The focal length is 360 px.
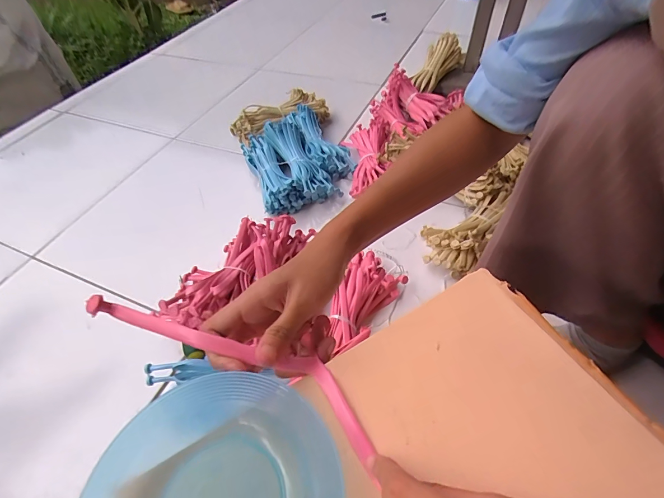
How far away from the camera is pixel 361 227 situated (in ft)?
0.939

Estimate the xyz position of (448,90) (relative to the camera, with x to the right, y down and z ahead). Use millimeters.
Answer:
(283, -385, 871)

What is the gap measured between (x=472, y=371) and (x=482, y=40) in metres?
0.850

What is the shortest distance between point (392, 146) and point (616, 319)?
0.436 metres

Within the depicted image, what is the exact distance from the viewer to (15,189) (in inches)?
34.38

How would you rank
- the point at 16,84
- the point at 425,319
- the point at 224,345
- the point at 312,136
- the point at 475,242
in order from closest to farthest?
the point at 224,345, the point at 425,319, the point at 475,242, the point at 312,136, the point at 16,84

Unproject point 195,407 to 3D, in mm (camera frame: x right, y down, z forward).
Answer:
(-82, 95, 216)

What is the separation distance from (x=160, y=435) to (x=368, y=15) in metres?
1.817

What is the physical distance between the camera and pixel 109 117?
1164 mm

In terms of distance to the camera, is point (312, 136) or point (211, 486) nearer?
point (211, 486)

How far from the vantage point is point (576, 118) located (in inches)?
8.98

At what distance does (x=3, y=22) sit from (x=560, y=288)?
156.8 cm

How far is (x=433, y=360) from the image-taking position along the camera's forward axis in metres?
0.238

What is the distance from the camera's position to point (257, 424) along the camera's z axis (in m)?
0.211

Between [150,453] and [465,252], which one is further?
[465,252]

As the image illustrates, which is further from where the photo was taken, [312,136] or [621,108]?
[312,136]

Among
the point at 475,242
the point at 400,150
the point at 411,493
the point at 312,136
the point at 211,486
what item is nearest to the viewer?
the point at 411,493

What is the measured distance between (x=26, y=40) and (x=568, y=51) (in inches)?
60.03

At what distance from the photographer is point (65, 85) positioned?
1249mm

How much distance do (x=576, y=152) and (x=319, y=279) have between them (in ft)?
0.622

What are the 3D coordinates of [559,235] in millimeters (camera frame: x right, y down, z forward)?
(188, -11, 297)

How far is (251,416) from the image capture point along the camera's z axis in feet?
0.702

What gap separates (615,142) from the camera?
0.216 meters
